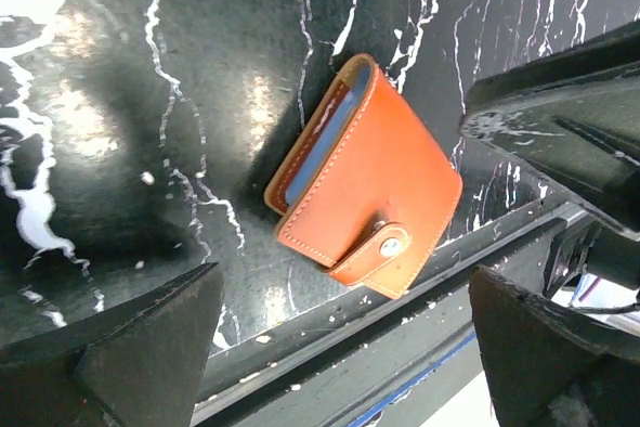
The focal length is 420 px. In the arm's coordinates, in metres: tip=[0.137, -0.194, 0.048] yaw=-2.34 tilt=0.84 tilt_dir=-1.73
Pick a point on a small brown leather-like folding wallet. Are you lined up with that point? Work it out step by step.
Small brown leather-like folding wallet: at (364, 193)
Going straight down, the gripper lands at: (302, 247)
Gap right in the picture ≈ 0.032 m
Gap up in the picture ≈ 0.014 m
Picture right, in the arm's axes = (cos(yaw), sin(yaw)) = (cos(-2.34), sin(-2.34)) = (-0.696, -0.718)
Picture up, in the arm's axes = (-sin(yaw), cos(yaw)) = (0.718, -0.696)
Move = gap right * picture right + gap up * picture up = 0.032 * (-0.696, -0.718) + 0.014 * (0.718, -0.696) = (-0.012, -0.033) m
Target = tip + move = (0.137, -0.194) + (-0.012, -0.033) = (0.125, -0.227) m
Distance to move = sqrt((-0.012)^2 + (-0.033)^2) = 0.035 m
Lined up (within 0.02 m)? 0.035 >= 0.02, so no
